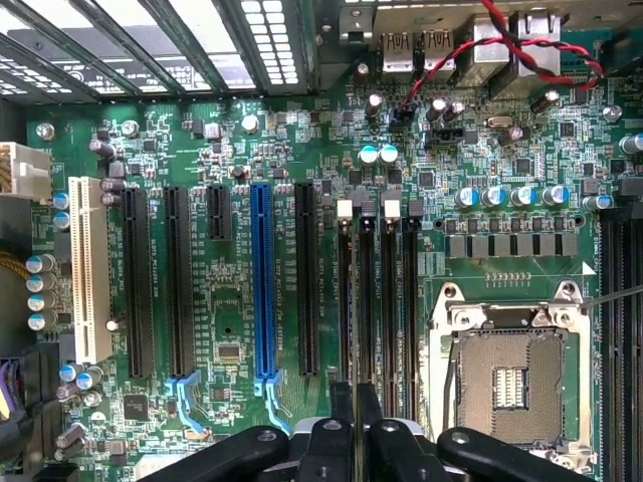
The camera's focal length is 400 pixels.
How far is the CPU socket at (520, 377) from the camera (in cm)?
19.2
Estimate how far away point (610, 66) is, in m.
0.181
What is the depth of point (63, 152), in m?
0.192
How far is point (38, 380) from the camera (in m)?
0.180
